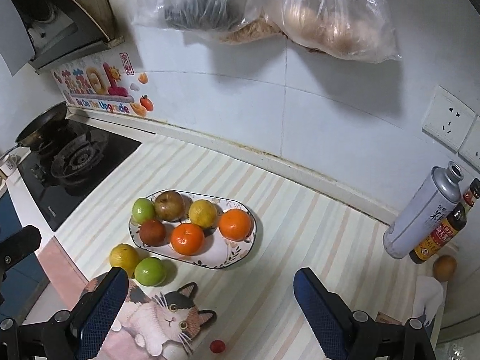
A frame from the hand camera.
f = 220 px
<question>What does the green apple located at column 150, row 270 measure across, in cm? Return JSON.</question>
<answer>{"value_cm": 6.5}</answer>
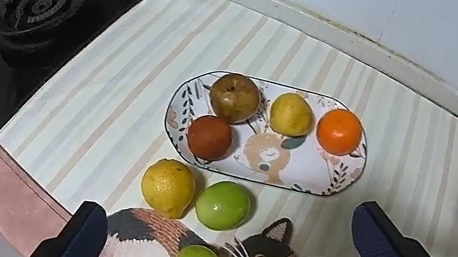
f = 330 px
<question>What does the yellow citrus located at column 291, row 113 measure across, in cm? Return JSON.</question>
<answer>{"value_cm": 5.9}</answer>
